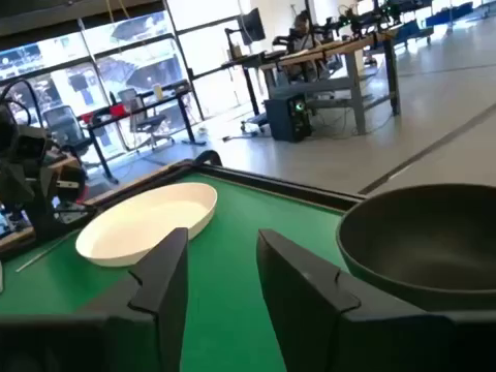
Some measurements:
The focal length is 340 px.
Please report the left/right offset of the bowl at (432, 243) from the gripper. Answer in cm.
20.3 cm right.
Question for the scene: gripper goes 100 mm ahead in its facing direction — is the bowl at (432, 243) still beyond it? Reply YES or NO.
YES.
